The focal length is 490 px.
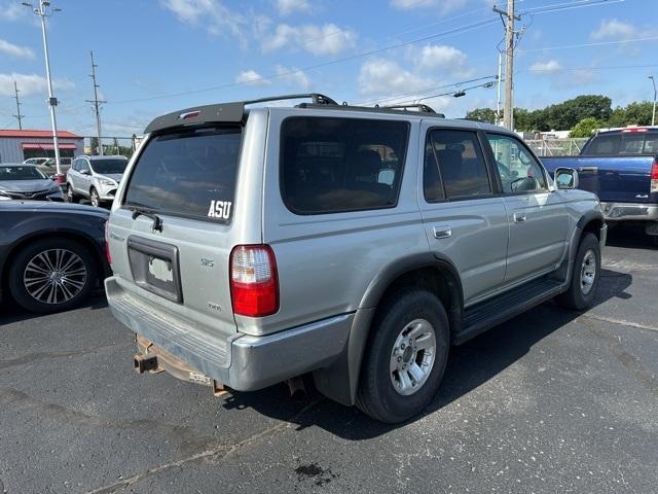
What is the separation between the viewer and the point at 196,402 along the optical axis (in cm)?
334

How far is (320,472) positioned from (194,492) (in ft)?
2.13

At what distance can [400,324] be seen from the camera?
2867 millimetres

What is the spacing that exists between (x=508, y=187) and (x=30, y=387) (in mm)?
3929

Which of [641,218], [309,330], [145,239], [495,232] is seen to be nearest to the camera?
[309,330]

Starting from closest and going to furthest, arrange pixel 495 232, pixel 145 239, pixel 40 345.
pixel 145 239 < pixel 495 232 < pixel 40 345

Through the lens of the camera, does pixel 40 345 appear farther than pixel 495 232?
Yes

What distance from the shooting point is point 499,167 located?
3902 millimetres

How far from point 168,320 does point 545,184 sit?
3.43 metres

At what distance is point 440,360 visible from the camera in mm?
3246

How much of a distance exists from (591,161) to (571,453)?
6.42 meters

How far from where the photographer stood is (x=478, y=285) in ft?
11.7

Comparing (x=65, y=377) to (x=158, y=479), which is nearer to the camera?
(x=158, y=479)

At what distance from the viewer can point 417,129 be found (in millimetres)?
3150

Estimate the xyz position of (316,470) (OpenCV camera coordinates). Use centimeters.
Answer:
(-7, 120, 264)

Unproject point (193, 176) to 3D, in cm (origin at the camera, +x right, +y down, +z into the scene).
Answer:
(-77, -40, 278)

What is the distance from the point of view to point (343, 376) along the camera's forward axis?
264cm

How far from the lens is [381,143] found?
296 centimetres

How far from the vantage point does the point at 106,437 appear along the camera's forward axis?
294 cm

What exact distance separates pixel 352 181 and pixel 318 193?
11.0 inches

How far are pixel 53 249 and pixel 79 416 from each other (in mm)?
2478

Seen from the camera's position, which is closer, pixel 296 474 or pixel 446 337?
pixel 296 474

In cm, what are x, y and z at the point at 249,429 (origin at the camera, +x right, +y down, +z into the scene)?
(-49, 113, 303)
